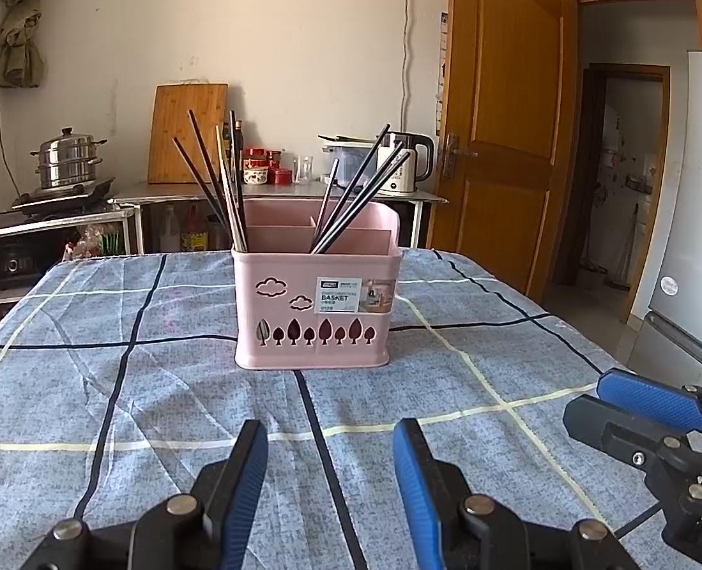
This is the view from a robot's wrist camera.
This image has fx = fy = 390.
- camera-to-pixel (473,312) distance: 19.9 inches
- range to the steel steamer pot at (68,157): 42.5 inches
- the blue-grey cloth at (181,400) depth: 11.1 inches
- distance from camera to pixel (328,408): 11.7 inches
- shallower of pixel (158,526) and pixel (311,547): pixel (158,526)
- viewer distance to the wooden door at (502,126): 60.5 inches
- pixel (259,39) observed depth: 56.7 inches
